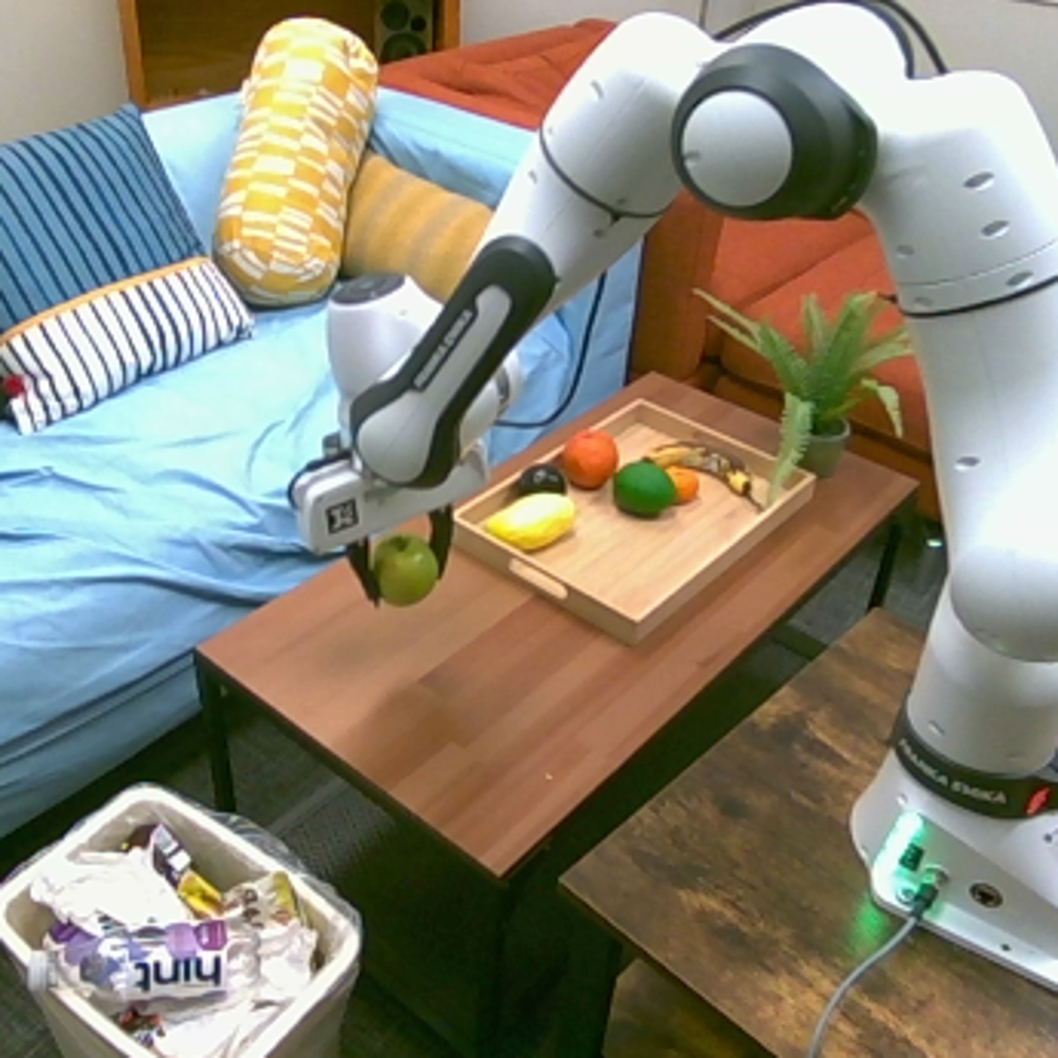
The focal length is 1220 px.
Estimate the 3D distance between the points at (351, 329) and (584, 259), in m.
0.250
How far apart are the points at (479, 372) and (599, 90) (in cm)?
22.1
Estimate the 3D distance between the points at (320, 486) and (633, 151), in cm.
44.8
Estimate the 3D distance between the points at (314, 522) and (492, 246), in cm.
36.7
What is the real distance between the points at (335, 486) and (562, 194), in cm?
38.8
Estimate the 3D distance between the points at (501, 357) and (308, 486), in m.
0.295
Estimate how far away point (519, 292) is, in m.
0.892
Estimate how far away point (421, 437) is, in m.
0.977
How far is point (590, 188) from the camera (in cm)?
86.0
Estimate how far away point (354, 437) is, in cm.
112.7
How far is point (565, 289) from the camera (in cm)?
90.0
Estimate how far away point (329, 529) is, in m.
1.167
